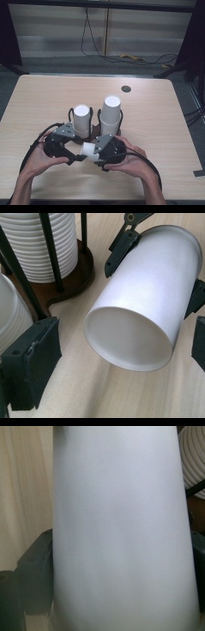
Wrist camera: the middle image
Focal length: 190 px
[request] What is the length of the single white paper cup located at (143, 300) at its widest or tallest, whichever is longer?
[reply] 112 mm
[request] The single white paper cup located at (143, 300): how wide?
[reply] 50 mm
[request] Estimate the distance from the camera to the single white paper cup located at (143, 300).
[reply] 94 mm
